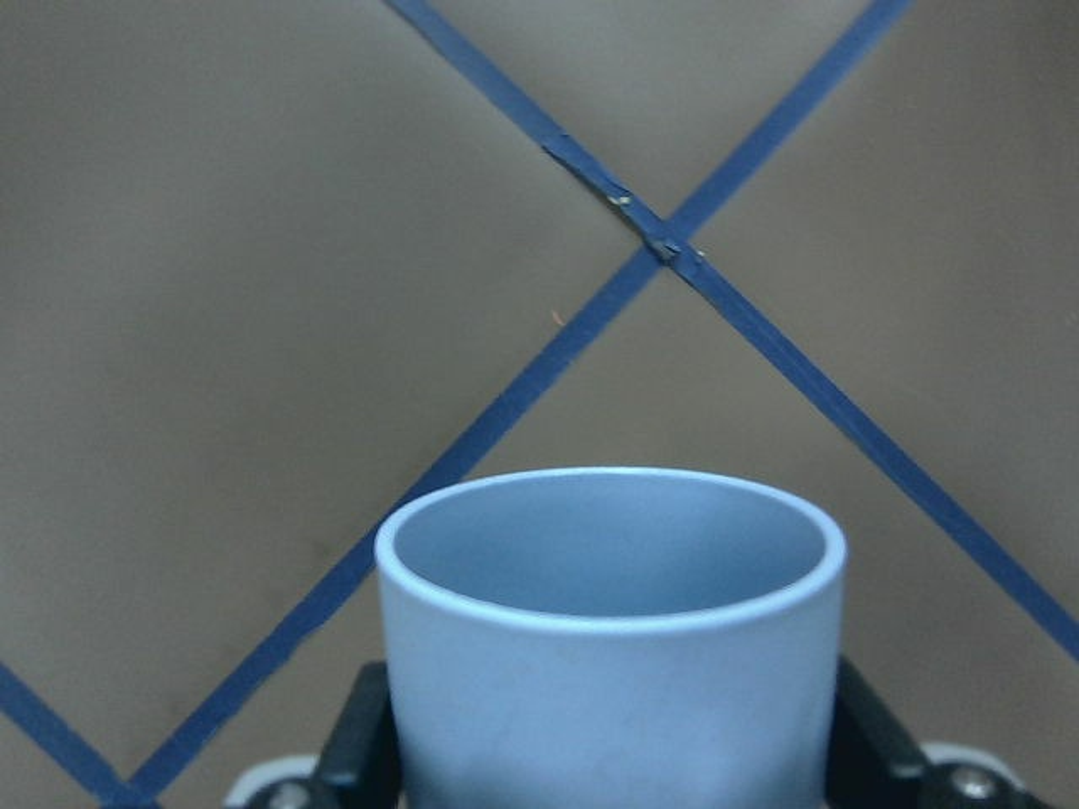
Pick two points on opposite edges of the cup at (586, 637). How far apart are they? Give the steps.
Actual size ≈ 9.8 cm
Opposite edges: (385, 637), (838, 637)
Size in pixels = 838 − 385 = 453 px
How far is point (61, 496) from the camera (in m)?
0.237
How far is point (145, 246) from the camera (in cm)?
24.4
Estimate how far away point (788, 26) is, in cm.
27.0
